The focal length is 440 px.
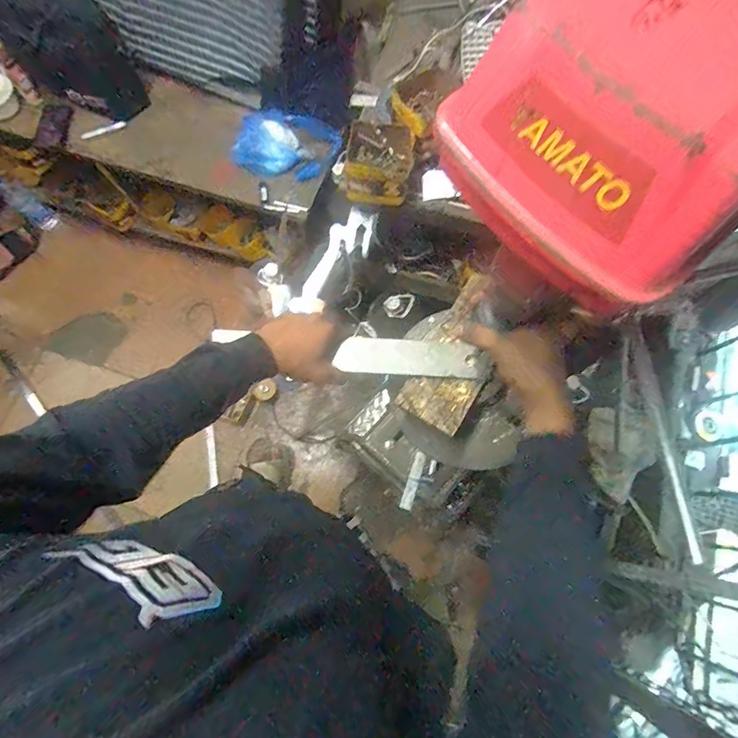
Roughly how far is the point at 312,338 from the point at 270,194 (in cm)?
87.5

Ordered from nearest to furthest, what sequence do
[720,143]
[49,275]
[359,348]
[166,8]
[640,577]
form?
[720,143] → [359,348] → [640,577] → [166,8] → [49,275]

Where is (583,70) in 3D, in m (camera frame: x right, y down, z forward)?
(0.093, -0.130, 0.193)

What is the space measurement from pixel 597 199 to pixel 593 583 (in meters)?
1.245

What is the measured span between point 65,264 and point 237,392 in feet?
5.573

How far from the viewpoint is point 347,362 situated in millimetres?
591

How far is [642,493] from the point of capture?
44.14 inches

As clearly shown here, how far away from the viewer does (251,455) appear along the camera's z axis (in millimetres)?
1478

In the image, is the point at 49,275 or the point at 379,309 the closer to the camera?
the point at 379,309

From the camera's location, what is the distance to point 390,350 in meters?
0.600

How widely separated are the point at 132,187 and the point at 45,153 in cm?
29.6

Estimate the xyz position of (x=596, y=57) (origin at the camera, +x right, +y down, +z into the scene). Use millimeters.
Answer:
(97, -133, 190)

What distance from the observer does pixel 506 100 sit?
22.0cm

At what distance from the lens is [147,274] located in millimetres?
1726

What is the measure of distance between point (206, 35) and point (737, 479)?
5.954 feet

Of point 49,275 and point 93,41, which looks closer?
point 93,41

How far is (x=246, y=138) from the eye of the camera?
1237 mm

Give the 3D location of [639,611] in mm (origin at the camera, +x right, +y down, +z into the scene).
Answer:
(649, 582, 1066)

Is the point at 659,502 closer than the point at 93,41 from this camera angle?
Yes

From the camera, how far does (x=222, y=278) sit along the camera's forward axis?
1660 mm

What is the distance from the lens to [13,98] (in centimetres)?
130.7

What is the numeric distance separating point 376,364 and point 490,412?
193 millimetres

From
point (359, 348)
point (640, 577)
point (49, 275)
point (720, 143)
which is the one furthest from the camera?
point (49, 275)
